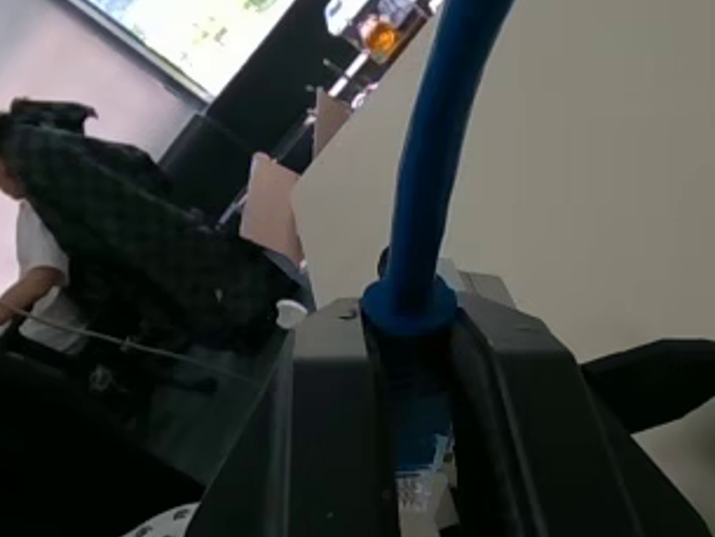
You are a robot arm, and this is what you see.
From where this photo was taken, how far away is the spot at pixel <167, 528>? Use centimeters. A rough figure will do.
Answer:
29cm
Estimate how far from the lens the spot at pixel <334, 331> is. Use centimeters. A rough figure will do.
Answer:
8cm
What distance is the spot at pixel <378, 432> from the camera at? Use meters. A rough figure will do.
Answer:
0.07m
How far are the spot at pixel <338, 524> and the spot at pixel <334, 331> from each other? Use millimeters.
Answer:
24mm
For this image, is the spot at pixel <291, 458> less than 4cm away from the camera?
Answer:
Nope
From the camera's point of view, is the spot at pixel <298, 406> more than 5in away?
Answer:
Nope
